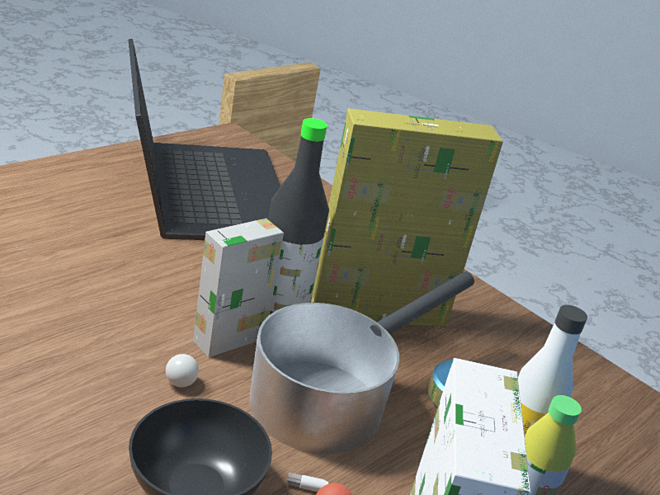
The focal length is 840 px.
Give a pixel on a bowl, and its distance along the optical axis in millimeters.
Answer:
(200, 450), 930 millimeters

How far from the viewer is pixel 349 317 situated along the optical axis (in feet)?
3.500

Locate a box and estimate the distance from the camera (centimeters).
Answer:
(403, 211), 112.2 centimeters

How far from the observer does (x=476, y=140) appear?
1.080 metres

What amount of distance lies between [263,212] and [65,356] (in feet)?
1.556

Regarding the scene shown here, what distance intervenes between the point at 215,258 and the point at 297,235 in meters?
0.111

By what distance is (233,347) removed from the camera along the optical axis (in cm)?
110.4

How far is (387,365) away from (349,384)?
7.2cm

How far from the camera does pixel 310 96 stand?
232.8cm

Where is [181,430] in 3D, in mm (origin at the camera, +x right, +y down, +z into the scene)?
(-163, 202, 927)

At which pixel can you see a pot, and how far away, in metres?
[333,365], 1.106 metres

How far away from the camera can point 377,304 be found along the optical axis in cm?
119.8

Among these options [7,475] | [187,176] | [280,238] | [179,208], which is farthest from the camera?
[187,176]

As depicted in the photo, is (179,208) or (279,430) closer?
(279,430)

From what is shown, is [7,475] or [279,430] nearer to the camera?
[7,475]

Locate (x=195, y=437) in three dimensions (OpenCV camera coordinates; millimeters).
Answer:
(-149, 211, 932)

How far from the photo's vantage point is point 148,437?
89.7cm

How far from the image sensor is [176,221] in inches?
52.55

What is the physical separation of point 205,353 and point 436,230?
0.349 metres

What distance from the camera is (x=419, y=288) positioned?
3.912ft
